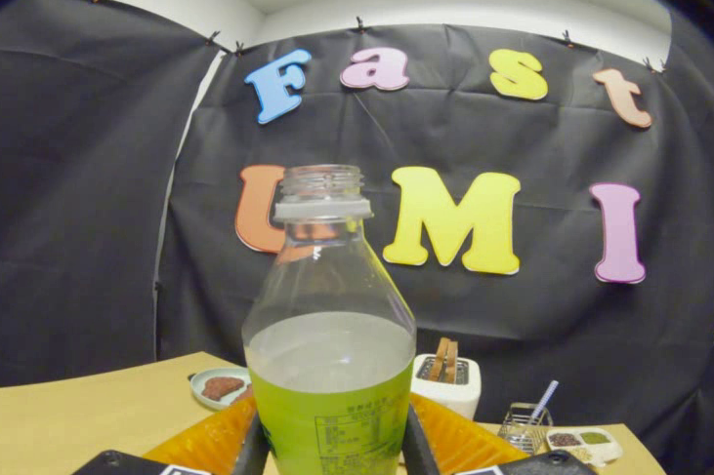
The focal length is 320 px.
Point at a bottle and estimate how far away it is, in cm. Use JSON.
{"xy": [327, 326], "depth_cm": 9.6}
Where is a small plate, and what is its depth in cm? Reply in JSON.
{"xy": [236, 373], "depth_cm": 67.2}
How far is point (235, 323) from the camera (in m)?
0.800
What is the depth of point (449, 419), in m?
0.110
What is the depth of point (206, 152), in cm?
89.6
